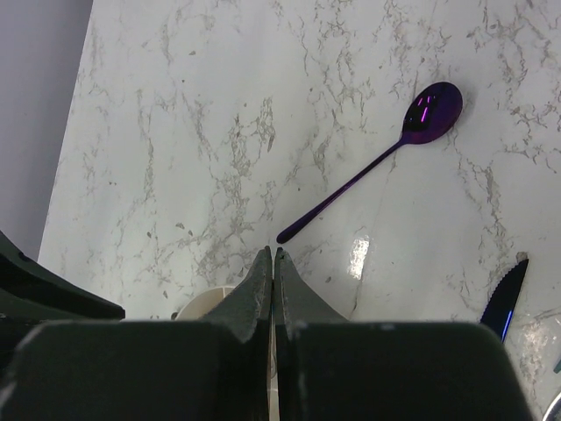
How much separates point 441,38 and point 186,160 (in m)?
0.31

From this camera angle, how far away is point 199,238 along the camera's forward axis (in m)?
0.42

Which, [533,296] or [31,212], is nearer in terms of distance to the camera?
[533,296]

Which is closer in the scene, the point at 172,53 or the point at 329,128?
the point at 329,128

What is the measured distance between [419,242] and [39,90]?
68.4 cm

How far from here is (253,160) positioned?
0.39 meters

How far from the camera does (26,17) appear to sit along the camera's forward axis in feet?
1.88

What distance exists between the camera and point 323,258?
332 mm

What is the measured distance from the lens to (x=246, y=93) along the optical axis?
39.8cm

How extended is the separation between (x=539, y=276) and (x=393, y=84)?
7.62 inches

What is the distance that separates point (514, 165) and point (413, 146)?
7.6 cm

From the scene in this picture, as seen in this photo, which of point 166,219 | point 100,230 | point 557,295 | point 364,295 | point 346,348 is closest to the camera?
point 346,348

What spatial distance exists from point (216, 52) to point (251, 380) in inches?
17.50

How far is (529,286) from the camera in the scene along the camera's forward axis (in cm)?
24.6

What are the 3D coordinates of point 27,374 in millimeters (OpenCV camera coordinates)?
(-23, 15, 32)

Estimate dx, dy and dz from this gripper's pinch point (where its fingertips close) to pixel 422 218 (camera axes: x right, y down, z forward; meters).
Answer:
(0.123, -0.014, 0.138)

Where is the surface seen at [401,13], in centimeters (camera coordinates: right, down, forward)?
(11.2, -18.0, 31.0)

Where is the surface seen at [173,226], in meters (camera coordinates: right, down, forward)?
(-0.136, 0.020, 0.445)

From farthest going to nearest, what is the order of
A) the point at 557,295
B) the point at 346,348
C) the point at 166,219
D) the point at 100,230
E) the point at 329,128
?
the point at 100,230 → the point at 166,219 → the point at 329,128 → the point at 557,295 → the point at 346,348

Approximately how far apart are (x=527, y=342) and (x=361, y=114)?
0.739ft

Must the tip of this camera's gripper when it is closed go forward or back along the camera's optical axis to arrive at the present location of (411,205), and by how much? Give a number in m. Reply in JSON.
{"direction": "forward", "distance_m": 0.144}

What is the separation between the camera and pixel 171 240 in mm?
446

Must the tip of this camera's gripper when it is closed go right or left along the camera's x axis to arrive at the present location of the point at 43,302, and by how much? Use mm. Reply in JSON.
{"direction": "left", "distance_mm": 157}

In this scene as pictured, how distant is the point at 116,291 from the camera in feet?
1.64

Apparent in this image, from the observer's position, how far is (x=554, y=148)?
244mm

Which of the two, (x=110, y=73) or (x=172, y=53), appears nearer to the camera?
(x=172, y=53)

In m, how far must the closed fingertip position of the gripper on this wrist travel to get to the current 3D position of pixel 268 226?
0.22
